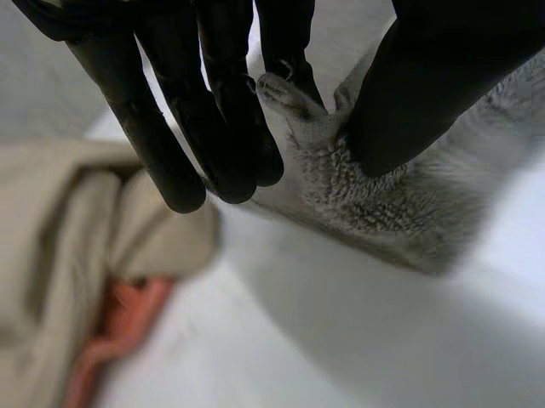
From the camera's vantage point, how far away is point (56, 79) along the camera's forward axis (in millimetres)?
588

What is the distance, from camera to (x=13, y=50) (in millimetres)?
543

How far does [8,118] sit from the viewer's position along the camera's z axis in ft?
1.87

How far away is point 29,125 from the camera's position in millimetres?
589

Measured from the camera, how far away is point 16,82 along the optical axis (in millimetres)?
559

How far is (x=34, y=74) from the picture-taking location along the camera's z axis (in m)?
0.57

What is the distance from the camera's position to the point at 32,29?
547 millimetres
